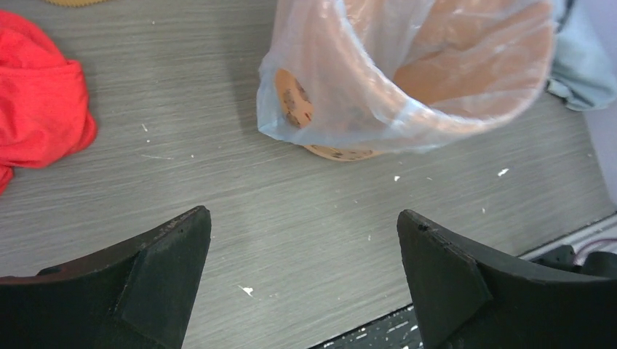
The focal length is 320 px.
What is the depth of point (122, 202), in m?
0.375
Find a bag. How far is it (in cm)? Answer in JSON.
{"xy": [418, 72], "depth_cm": 42.0}
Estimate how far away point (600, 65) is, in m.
0.608
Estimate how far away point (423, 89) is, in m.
0.418
